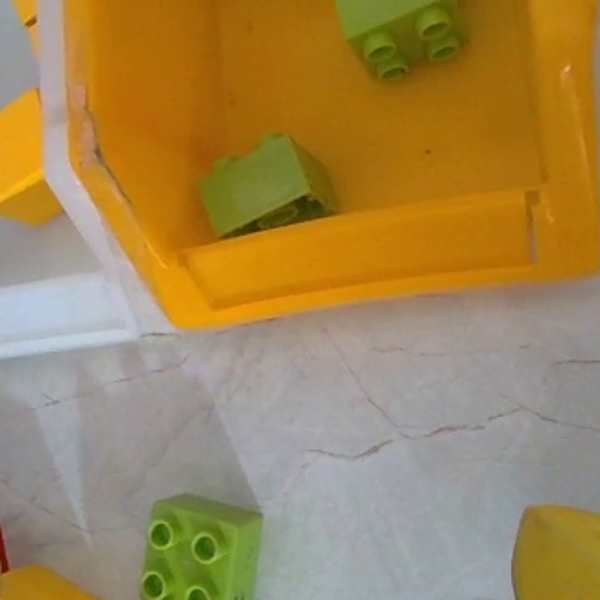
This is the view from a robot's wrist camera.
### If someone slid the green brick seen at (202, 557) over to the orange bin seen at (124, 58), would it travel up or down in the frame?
Up

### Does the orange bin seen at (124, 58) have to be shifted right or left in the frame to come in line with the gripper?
Right

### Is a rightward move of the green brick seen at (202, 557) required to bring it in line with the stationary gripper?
Yep

